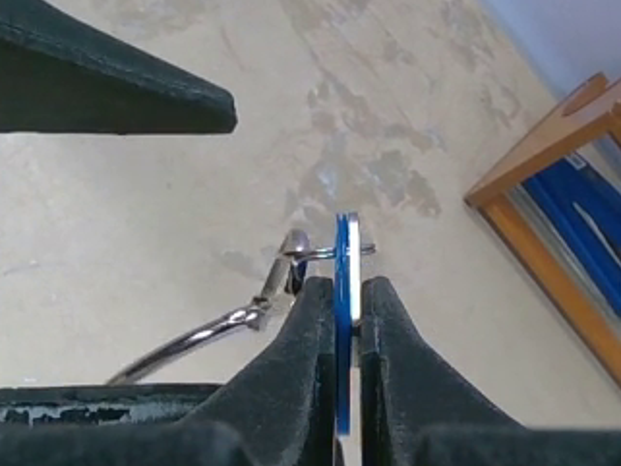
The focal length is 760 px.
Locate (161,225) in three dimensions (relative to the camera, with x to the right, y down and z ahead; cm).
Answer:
(-8.7, -0.5, 45.3)

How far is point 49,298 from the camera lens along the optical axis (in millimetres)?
414

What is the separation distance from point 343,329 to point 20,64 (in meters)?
0.071

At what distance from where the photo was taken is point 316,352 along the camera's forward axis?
0.336ft

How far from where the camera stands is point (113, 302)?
42.7 centimetres

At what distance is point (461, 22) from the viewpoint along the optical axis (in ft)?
2.033

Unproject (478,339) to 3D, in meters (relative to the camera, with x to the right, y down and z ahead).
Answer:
(0.117, 0.073, 0.522)

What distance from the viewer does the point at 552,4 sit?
0.632 metres

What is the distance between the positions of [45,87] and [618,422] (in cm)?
52.2

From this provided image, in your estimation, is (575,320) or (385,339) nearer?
(385,339)

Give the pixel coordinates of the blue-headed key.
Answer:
(343, 265)

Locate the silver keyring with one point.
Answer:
(198, 341)

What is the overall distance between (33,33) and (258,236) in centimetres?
35.5

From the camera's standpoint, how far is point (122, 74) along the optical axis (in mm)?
136

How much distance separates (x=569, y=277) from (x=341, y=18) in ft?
0.841

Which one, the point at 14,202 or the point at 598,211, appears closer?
the point at 14,202

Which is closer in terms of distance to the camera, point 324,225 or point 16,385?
point 16,385

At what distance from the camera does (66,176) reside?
1.439 feet

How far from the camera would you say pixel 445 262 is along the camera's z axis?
532 millimetres
